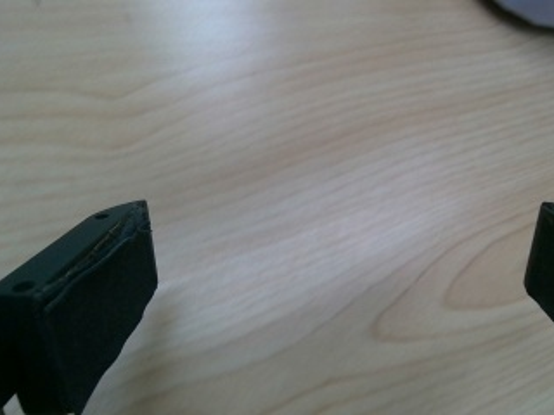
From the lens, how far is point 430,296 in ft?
0.40

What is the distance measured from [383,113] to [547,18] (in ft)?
0.46

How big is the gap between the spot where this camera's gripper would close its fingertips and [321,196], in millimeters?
27

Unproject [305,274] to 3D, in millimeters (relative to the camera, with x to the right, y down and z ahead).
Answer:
(9, 22, 121)

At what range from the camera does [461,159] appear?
0.15 metres

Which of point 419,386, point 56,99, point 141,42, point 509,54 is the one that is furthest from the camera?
point 509,54

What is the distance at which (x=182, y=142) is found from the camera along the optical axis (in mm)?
142

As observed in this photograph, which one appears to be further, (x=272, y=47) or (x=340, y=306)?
(x=272, y=47)

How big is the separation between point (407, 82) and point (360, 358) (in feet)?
0.43

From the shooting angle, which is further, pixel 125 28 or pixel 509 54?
pixel 509 54

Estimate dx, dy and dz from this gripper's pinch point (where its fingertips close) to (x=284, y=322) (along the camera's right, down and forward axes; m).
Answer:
(-0.015, 0.027, 0.000)

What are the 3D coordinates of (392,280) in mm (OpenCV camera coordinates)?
(39, 25, 123)

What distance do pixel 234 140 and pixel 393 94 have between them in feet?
0.26

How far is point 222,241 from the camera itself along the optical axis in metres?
0.12

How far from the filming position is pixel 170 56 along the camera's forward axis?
6.51 inches

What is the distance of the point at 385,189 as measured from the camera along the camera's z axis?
14.3 centimetres

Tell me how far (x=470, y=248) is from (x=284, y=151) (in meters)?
0.08

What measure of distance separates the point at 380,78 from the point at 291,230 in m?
0.10

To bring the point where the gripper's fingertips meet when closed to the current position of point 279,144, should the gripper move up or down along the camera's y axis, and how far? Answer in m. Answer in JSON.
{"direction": "up", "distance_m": 0.032}

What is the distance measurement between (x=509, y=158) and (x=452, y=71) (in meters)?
0.06

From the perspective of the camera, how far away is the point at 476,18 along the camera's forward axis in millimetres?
217

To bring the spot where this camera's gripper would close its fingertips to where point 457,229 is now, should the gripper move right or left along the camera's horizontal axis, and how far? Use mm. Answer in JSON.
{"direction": "right", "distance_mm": 51}

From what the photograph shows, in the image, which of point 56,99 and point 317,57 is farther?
point 317,57

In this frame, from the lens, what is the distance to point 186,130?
14.5cm

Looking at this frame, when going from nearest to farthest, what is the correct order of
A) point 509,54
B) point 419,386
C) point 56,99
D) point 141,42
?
point 419,386
point 56,99
point 141,42
point 509,54

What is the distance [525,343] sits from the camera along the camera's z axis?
4.62 inches

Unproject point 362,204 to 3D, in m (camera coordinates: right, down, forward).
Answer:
(0.032, -0.001, 0.138)
